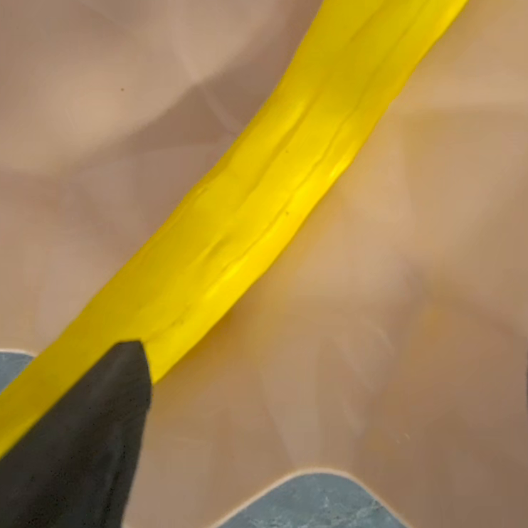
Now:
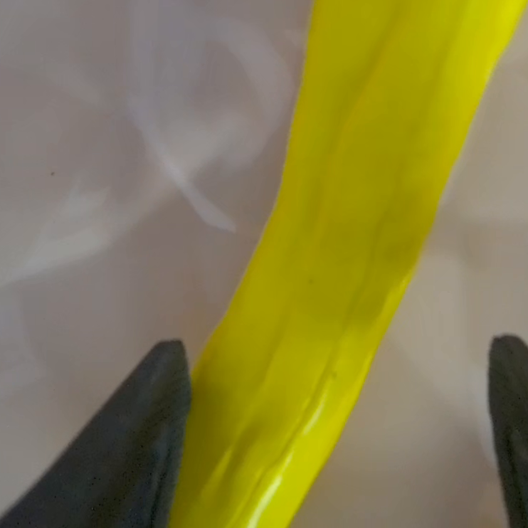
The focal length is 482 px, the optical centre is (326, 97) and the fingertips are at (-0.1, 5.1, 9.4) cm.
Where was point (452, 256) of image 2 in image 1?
[397, 138]
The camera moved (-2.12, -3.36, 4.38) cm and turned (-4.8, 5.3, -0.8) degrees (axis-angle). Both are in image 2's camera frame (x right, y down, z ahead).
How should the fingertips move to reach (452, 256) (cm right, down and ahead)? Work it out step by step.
Match in image 1: (397, 138)
Lens distortion: small
Without the rotation = (397, 138) rotated by (4.8, -5.3, 0.8) degrees = (351, 98)
Disparity in y = 98 - 256 = -158 px
Pixels from centre = 98 - 97 = 1 px
Depth = (focal length * move down - pixels from centre * move ahead) / disparity = (482 * (-3.36) - 1 * 4.38) / (-158) = (-1619.52 - 4.38) / (-158) = -1623.9 / (-158) = 10.3 cm
Right of the camera ≈ 2.7 cm
Down from the camera ≈ 3.2 cm
From the fingertips = (right, down, depth) - fingertips = (2.7, 3.2, 10.3) - (-0.1, 5.1, 9.4) = (2.8, -1.9, 0.9) cm
Is that point where the fingertips would close? no
